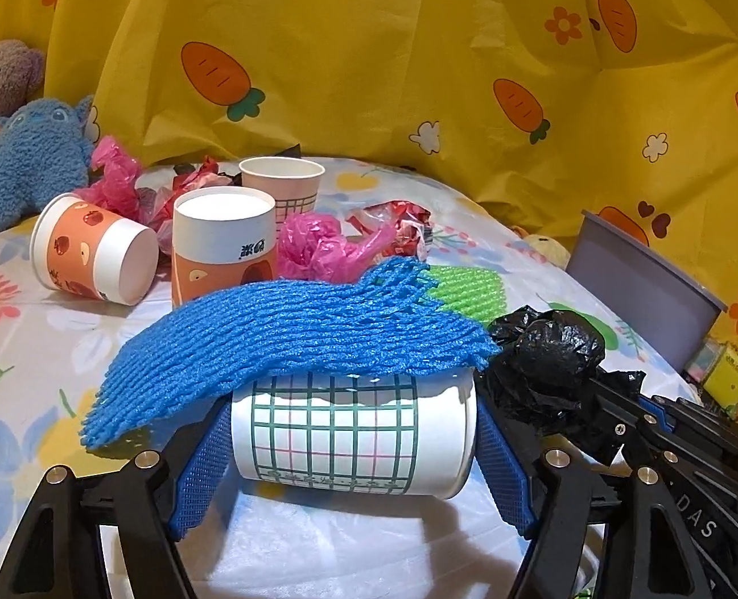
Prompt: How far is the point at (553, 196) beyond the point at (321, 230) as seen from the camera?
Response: 19.1 inches

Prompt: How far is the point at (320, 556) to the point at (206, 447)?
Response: 2.6 inches

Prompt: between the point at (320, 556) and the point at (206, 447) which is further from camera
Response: the point at (320, 556)

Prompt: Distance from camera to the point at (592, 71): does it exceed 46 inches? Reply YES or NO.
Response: NO

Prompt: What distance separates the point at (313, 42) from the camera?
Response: 15.9 inches

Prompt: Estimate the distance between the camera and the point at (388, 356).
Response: 4.1 inches

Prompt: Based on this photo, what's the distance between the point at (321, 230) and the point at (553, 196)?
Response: 27.2 inches

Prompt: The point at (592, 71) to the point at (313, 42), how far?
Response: 23.3 inches

